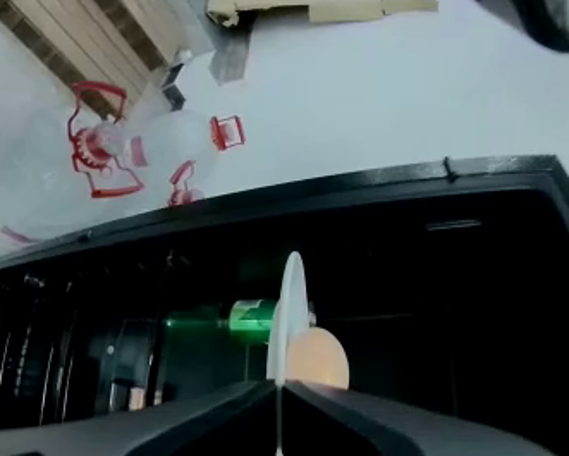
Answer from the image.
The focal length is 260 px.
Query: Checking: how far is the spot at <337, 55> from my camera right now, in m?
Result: That's 1.124 m.
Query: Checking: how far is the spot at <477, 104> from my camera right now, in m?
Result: That's 0.806 m.
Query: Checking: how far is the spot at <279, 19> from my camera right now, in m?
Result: That's 1.454 m.
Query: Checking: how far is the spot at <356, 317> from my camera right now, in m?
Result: That's 0.433 m.
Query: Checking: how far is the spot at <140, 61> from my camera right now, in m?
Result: That's 0.963 m.
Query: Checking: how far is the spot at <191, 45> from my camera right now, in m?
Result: That's 1.207 m.
